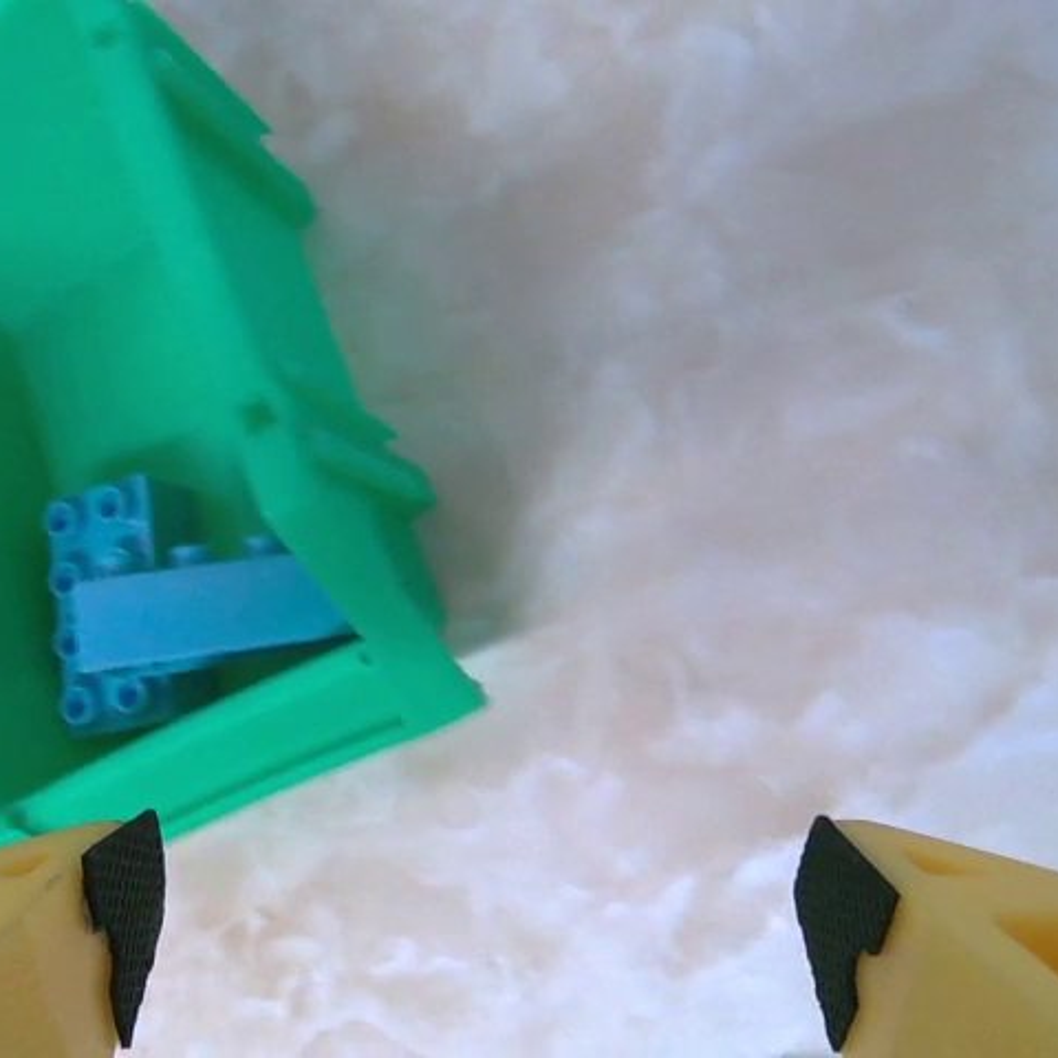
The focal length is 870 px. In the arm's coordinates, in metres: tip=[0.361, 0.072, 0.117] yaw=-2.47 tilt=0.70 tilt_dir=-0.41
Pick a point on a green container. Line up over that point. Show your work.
Green container: pixel (42, 292)
Spot straight below the gripper: (652, 767)
Error right in the image ≈ -0.179 m
Error up in the image ≈ 0.137 m
Image right, in the arm's axes = (cos(yaw), sin(yaw)) = (cos(-2.47), sin(-2.47)) = (-0.783, -0.622)
Image up, in the arm's axes = (-sin(yaw), cos(yaw)) = (0.622, -0.783)
Move = error right × image right + error up × image up = -0.179 × (-0.783, -0.622) + 0.137 × (0.622, -0.783) = (0.225, 0.004) m
New position = tip + move = (0.361, 0.072) + (0.225, 0.004) = (0.586, 0.076) m
Distance to move = √(0.225² + 0.004²) = 0.225 m
Lined up to begin with (within 0.02 m)? 0.225 ≥ 0.02, so no
